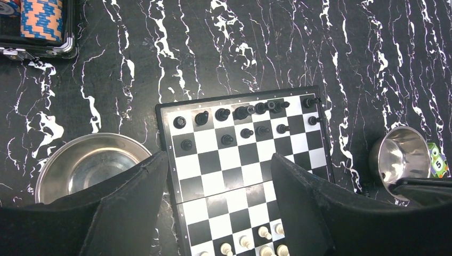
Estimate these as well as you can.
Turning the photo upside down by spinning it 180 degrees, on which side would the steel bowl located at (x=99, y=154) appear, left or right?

Right.

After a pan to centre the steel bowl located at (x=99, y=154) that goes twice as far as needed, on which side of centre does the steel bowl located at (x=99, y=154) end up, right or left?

Right.

